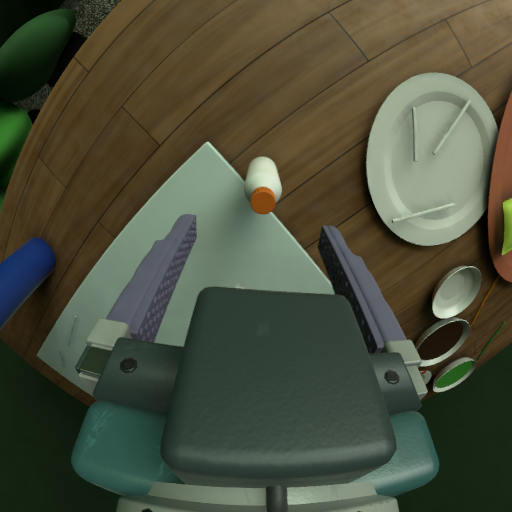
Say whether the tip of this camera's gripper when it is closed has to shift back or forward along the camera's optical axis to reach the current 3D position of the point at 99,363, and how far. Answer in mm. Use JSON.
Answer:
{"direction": "back", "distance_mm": 107}

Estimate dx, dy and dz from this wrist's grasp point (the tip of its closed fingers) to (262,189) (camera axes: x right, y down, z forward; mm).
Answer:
(5, -56, 110)

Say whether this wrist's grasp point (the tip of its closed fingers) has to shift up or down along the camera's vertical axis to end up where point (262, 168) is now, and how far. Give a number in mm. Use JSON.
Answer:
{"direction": "up", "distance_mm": 99}

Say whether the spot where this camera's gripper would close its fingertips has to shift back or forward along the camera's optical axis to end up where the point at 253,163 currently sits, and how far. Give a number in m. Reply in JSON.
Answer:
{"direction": "forward", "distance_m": 0.217}

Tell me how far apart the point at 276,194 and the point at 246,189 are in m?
0.04

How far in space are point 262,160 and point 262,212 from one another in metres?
0.14

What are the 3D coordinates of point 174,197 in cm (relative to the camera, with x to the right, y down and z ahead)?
(-14.8, -10.6, 44.8)

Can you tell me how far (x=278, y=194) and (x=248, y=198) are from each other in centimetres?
3.8

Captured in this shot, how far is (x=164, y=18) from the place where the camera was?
0.946 feet

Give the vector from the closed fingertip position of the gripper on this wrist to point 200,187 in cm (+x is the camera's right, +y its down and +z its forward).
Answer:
(-9.9, -10.4, 27.1)

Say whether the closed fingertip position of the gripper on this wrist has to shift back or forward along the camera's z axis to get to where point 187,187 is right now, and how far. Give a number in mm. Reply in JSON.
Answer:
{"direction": "forward", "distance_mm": 271}

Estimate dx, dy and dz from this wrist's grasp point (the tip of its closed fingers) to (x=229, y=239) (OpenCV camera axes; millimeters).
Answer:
(-52, -15, 323)

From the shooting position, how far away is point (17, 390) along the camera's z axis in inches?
65.84

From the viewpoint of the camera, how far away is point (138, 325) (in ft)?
0.26

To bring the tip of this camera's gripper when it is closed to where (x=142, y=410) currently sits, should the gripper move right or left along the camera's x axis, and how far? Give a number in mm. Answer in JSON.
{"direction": "left", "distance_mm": 26}

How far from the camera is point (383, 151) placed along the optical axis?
1.288ft

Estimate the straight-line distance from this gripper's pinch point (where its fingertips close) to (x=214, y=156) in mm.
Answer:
295

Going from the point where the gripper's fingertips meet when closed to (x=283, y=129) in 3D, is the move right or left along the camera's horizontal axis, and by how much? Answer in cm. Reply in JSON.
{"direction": "right", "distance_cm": 4.4}

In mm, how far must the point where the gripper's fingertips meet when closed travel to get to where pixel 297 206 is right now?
317

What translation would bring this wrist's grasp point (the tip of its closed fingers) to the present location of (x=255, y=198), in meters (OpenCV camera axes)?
(-0.002, -0.046, 0.108)
